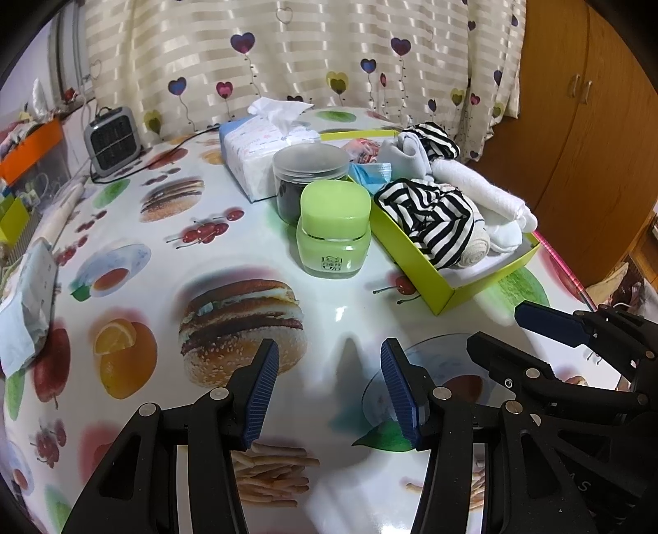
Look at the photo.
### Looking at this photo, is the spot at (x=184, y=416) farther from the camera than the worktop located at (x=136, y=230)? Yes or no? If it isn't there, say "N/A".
no

